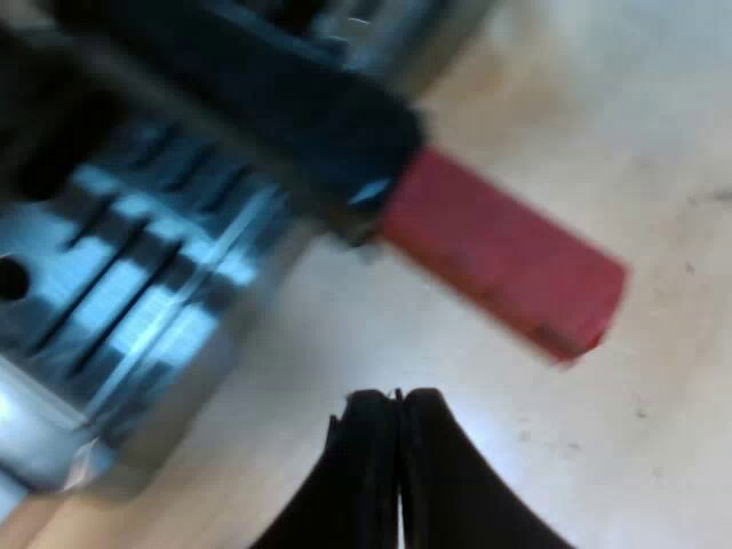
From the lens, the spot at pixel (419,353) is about 0.324 metres away.
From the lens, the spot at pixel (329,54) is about 0.294 metres away.
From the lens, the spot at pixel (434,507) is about 0.081 metres away.
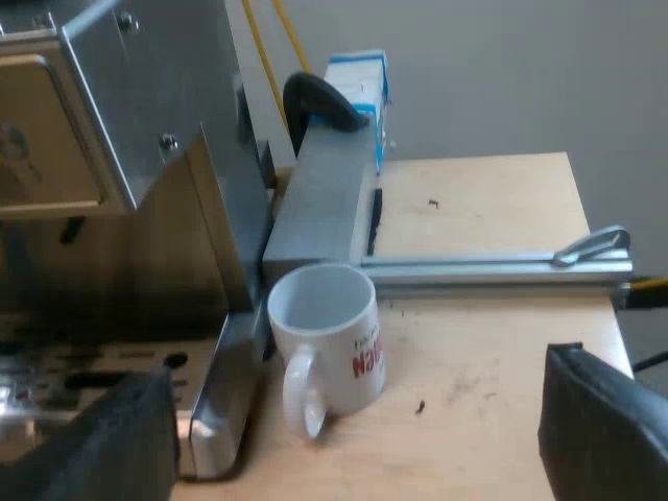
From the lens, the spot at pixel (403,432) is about 0.478 metres away.
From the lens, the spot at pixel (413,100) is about 1.158 metres away.
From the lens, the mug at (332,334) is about 0.440 metres away.
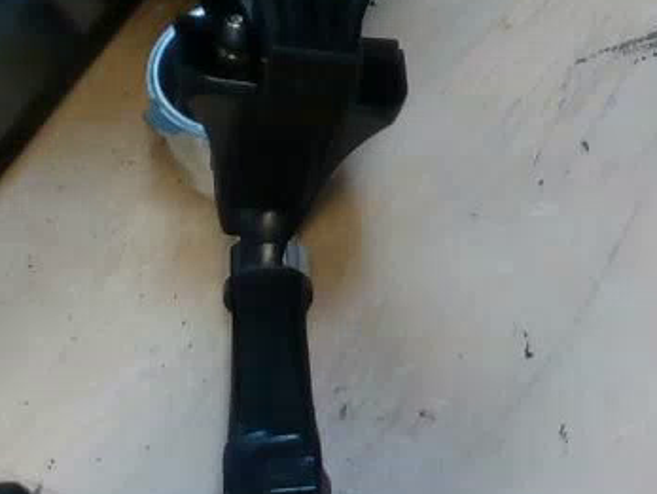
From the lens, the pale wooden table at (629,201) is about 0.363 metres away.
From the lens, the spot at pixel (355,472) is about 0.317 metres away.
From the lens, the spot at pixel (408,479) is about 0.316 metres away.
